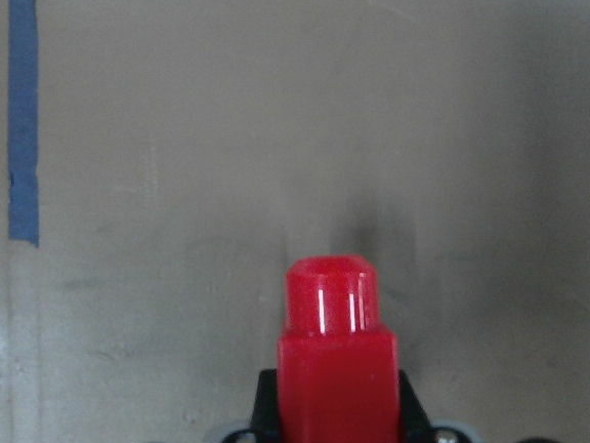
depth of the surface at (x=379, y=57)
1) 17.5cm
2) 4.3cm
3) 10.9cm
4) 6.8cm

1

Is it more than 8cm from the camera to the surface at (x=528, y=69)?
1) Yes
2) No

1

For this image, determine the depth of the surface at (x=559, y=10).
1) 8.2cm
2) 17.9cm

2

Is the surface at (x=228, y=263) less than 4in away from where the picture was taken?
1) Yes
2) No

2

